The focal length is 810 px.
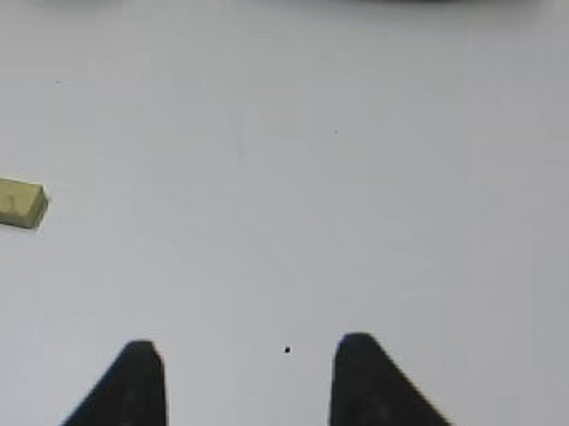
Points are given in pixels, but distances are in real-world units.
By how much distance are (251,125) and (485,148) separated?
0.415 feet

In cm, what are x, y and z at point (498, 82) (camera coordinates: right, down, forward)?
(12.1, -7.4, 47.0)

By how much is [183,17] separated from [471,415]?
0.295 m

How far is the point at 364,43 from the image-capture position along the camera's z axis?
1.609ft

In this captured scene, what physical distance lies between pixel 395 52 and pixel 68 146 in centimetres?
19.7

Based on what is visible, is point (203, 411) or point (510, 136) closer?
point (203, 411)

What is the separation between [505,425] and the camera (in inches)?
13.59

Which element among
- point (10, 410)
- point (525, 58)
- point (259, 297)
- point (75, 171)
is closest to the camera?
point (10, 410)

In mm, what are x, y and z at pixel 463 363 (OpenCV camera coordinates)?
(79, 67, 362)

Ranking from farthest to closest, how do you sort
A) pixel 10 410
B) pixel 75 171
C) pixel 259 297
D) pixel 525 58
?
pixel 525 58 > pixel 75 171 > pixel 259 297 > pixel 10 410

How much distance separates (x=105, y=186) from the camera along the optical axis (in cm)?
42.1

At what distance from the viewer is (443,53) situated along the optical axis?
48.5cm

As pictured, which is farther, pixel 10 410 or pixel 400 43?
pixel 400 43

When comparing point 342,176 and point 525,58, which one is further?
point 525,58

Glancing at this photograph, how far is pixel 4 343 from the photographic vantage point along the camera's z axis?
36.5cm

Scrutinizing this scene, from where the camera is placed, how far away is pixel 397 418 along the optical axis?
0.093 metres

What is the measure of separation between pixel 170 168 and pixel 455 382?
0.597 ft

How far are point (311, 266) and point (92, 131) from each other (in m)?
0.147

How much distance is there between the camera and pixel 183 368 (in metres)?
0.359

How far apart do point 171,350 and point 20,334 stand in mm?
70

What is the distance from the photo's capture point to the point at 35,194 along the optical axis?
404 mm

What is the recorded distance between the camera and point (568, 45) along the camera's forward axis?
0.489m

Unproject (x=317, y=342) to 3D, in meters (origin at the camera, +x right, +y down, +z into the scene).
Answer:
(0.015, 0.059, 0.368)
